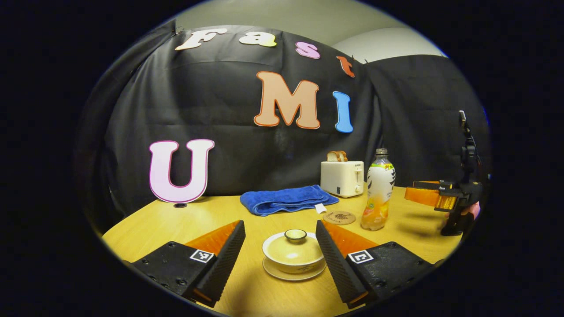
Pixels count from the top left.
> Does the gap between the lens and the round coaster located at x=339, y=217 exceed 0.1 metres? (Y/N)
Y
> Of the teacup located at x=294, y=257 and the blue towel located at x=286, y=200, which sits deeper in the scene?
The blue towel, it's more distant.
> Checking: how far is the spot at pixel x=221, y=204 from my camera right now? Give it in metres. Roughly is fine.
Roughly 0.48 metres.
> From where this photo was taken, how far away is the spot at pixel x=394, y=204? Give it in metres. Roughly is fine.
0.39 metres.
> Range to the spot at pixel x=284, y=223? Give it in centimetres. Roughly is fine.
Roughly 34 centimetres.
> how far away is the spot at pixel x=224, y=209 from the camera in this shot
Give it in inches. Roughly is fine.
Approximately 17 inches.
